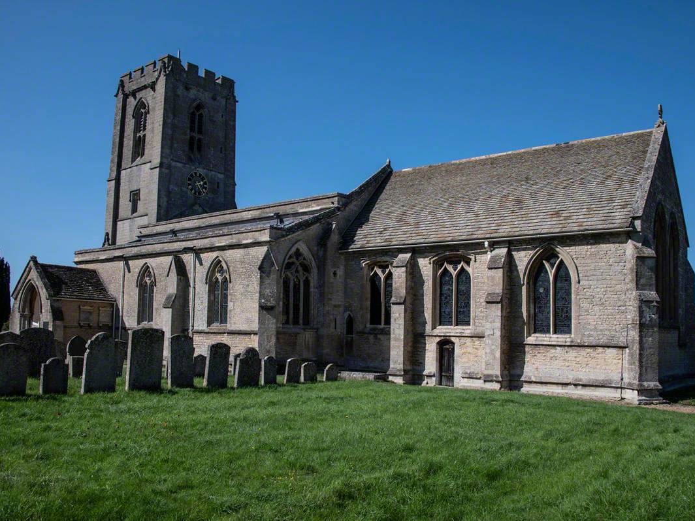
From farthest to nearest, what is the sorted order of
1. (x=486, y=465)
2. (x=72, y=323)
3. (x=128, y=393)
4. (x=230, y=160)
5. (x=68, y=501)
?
(x=230, y=160), (x=72, y=323), (x=128, y=393), (x=486, y=465), (x=68, y=501)

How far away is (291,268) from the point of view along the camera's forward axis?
2688 cm

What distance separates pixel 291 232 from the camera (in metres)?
26.4

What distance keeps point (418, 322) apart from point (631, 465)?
14.5 m

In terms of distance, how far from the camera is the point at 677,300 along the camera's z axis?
2488 cm

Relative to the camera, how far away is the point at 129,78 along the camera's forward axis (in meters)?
46.0

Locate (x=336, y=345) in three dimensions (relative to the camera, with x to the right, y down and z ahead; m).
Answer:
(-0.50, 3.71, 27.31)

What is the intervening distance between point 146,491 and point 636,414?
1235 centimetres

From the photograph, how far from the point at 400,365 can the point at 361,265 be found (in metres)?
5.03

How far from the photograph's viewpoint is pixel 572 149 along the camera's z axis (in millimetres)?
26425

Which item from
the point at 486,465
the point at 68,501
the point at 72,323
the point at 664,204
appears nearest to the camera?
the point at 68,501

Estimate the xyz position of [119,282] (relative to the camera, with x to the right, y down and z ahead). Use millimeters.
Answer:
(-12302, 1180, 34063)

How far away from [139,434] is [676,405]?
53.2ft

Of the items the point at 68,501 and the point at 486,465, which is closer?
the point at 68,501

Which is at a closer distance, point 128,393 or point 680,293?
point 128,393

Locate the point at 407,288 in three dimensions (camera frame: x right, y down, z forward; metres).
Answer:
(2.42, 1.11, 25.02)

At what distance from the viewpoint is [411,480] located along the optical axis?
379 inches

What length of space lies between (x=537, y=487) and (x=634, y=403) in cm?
1108

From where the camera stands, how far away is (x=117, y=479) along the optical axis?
908cm

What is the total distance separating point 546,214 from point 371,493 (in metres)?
16.0

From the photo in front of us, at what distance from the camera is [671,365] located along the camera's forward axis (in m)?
23.6

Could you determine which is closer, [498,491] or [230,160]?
[498,491]

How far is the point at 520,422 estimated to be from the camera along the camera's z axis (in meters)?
14.2
